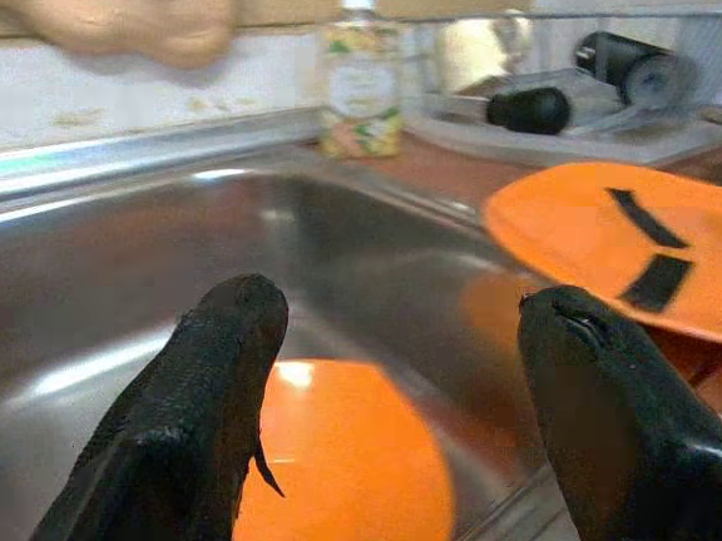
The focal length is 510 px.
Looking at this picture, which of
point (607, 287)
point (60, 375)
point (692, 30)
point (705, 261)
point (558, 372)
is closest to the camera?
point (558, 372)

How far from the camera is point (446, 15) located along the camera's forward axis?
64.9 cm

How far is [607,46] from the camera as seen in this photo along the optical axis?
0.606 metres

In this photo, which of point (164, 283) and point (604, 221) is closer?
point (604, 221)

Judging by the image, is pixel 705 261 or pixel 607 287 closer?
pixel 607 287

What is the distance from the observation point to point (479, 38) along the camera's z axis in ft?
1.756

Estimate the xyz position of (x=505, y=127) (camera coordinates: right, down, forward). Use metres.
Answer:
(0.133, -0.132, 0.469)

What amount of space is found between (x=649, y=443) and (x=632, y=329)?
0.84 inches

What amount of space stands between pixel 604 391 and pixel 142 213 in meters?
0.410

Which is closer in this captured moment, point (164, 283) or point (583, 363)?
point (583, 363)

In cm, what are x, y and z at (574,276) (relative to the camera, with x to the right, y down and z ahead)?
(9.6, 0.3, 23.0)

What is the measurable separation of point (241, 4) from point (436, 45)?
21.4cm

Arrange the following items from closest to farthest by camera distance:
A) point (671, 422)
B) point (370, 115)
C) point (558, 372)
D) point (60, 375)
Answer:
1. point (671, 422)
2. point (558, 372)
3. point (60, 375)
4. point (370, 115)

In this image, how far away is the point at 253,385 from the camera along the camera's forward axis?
7.8 cm

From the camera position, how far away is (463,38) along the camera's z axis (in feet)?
1.752

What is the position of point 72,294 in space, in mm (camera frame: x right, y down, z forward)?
(-228, 19, 399)

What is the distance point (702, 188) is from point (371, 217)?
0.229 metres

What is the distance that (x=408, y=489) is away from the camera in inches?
11.51

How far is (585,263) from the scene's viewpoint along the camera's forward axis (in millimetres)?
254

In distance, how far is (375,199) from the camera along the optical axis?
385 millimetres

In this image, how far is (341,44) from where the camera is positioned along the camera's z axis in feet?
1.444

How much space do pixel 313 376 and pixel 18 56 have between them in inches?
13.80

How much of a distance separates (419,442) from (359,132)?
286 millimetres
